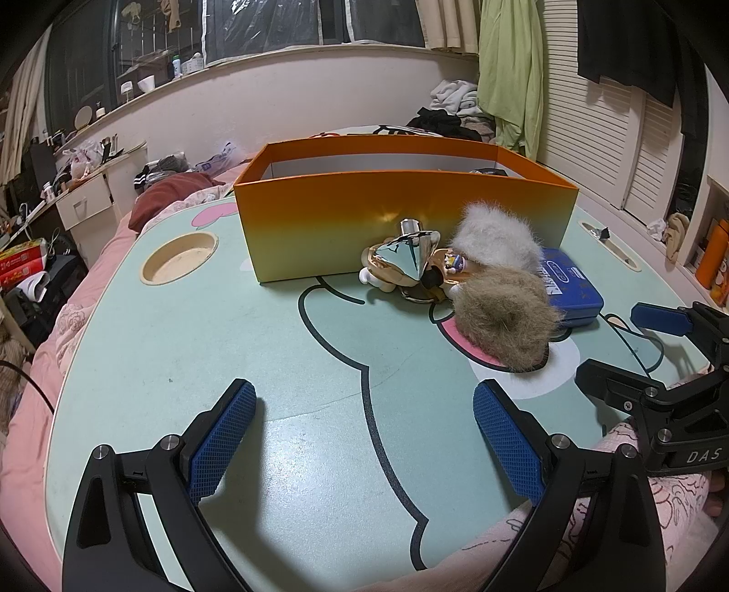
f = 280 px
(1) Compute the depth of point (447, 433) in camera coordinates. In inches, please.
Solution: It's about 4.1 in away.
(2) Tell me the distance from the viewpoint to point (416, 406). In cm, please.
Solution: That's 11.4 cm.
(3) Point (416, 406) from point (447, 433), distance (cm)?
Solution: Roughly 1.8 cm in a straight line.
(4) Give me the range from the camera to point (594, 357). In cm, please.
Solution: 12.6 cm from the camera.
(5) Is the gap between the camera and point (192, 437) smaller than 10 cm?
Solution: yes
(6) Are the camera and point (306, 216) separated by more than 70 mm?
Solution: yes
